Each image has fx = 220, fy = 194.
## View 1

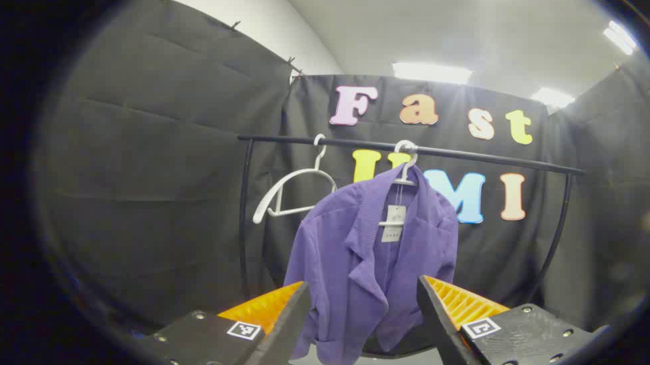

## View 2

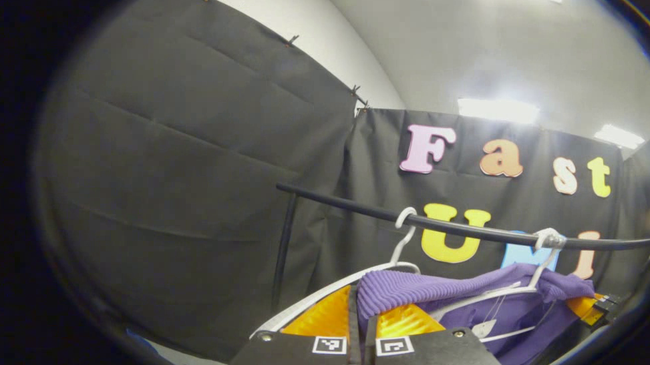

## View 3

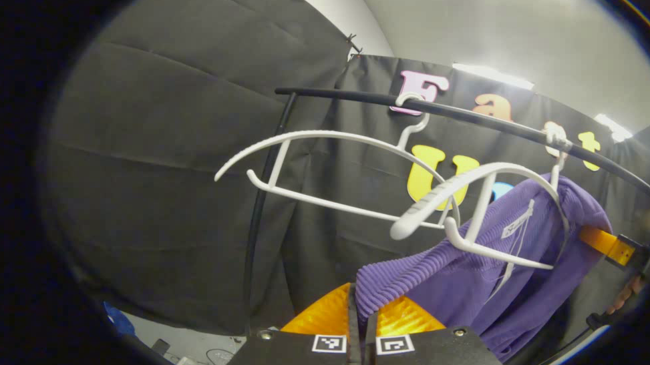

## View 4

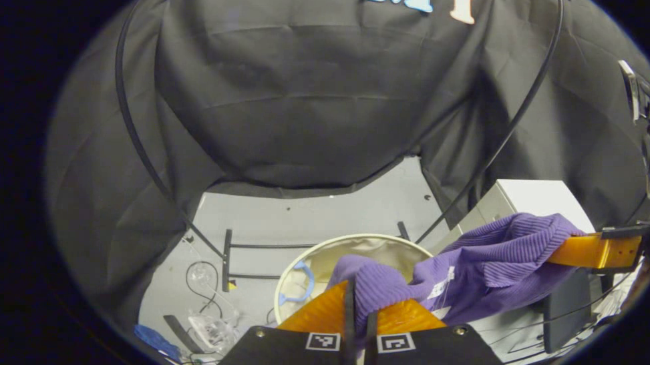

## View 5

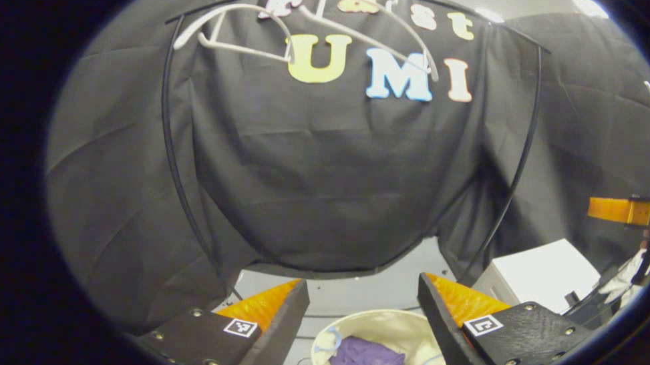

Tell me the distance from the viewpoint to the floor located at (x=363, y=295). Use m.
about 0.95 m
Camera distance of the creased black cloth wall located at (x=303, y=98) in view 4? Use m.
about 0.80 m
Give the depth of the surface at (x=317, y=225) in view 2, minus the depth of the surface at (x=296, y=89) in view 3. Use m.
0.66 m
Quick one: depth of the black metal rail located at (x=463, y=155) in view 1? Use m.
about 0.39 m
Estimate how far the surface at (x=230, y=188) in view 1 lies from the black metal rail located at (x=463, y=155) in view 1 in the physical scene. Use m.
about 1.06 m
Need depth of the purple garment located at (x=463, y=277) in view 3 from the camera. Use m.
about 0.14 m
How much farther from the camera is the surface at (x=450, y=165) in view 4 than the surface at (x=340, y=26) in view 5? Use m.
0.31 m
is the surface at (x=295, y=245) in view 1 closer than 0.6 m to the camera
yep
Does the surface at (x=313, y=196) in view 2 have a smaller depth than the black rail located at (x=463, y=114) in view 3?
nope
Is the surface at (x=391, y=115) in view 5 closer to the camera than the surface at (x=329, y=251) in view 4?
nope
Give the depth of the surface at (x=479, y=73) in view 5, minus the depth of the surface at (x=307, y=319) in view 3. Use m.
0.80 m
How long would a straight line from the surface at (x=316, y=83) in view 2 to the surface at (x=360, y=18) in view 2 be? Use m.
about 1.30 m
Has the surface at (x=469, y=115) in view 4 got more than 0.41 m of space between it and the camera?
yep
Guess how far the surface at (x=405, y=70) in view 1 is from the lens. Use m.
about 2.70 m
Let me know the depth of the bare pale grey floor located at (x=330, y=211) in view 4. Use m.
about 0.97 m
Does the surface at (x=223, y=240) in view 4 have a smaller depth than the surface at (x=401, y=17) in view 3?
yep
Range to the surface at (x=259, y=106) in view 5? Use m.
about 0.91 m
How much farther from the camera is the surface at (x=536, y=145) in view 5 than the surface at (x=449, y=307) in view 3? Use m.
0.49 m
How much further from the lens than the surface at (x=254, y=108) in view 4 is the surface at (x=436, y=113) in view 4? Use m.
about 0.24 m
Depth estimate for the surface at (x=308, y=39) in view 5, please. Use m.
about 0.82 m
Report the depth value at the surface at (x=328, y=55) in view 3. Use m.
about 1.06 m
